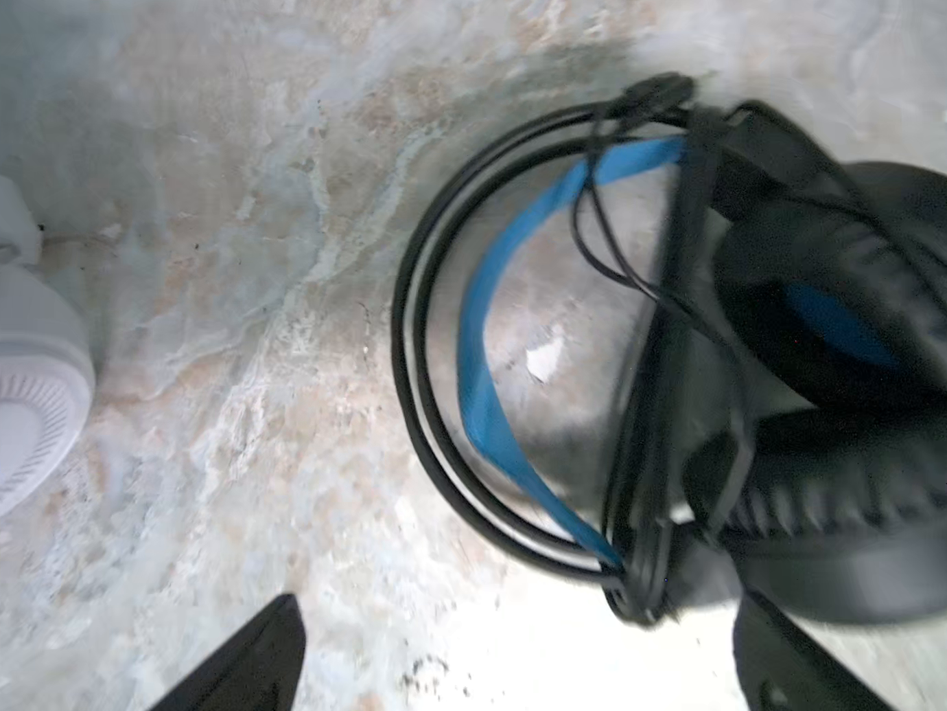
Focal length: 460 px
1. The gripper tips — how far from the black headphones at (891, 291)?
13.7 centimetres
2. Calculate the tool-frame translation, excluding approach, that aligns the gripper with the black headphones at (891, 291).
11.3 centimetres right / 4.0 centimetres up
